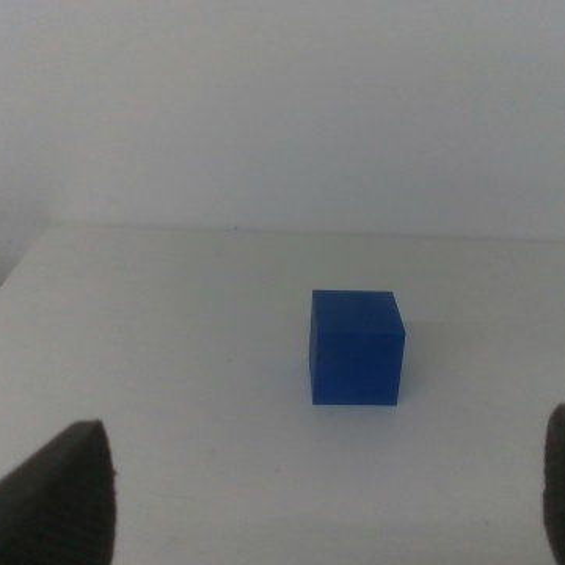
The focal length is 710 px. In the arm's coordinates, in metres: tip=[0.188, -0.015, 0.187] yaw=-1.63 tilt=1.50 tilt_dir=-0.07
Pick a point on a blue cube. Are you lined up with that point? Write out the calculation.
Blue cube: at (357, 346)
Spot straight below the gripper: below the image
Gap right in the image: about 0.031 m
Gap up in the image: about 0.242 m
Image right, in the arm's axes = (cos(yaw), sin(yaw)) = (cos(-1.63), sin(-1.63)) = (-0.059, -0.998)
Image up, in the arm's axes = (-sin(yaw), cos(yaw)) = (0.998, -0.059)
Move = gap right * image right + gap up * image up = 0.031 * (-0.059, -0.998) + 0.242 * (0.998, -0.059) = (0.240, -0.045) m
New position = tip + move = (0.188, -0.015) + (0.240, -0.045) = (0.428, -0.060) m
Distance to move = sqrt(0.240^2 + (-0.045)^2) = 0.244 m
Lined up (within 0.02 m)? 0.244 >= 0.02, so no
